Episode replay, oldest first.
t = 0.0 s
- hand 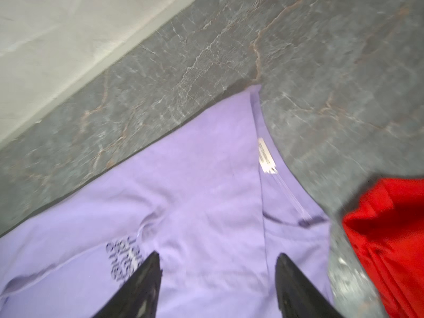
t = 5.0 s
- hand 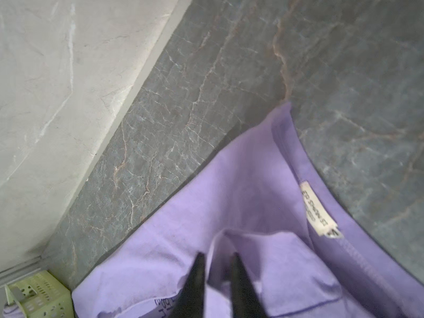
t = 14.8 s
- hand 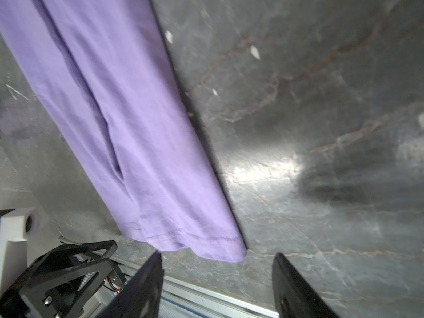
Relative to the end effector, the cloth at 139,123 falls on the left.
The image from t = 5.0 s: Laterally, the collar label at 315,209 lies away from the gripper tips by 82 mm to the right.
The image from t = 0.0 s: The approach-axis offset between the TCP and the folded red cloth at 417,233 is 57 mm.
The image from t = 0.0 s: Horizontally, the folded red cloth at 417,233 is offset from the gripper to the right.
